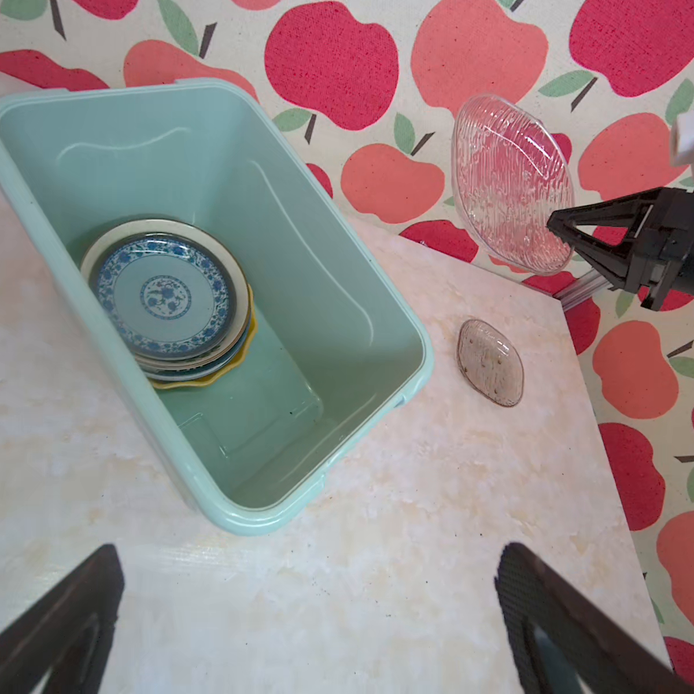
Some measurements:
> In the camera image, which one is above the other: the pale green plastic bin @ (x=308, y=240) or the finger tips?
the pale green plastic bin @ (x=308, y=240)
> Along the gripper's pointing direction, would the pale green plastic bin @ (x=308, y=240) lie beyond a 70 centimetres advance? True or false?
false
